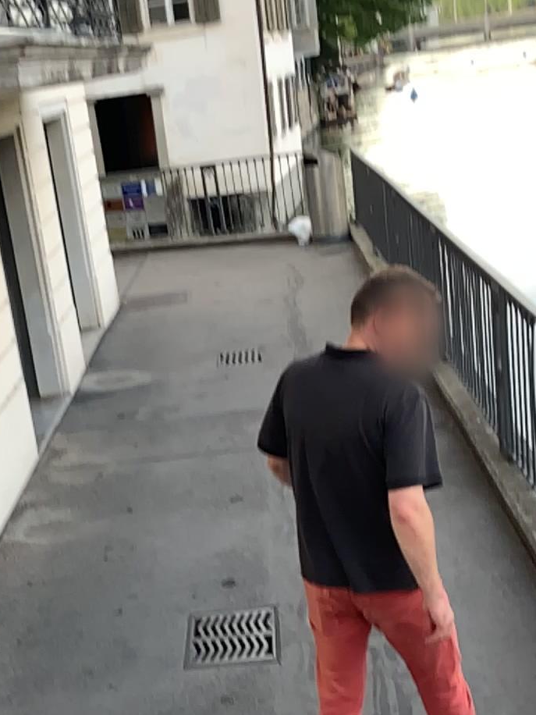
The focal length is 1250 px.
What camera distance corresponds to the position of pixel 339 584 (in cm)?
353

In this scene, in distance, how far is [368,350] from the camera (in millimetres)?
3465

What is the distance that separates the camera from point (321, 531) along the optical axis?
11.6 ft

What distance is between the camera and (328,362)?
3493mm

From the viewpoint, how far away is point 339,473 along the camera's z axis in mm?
3421
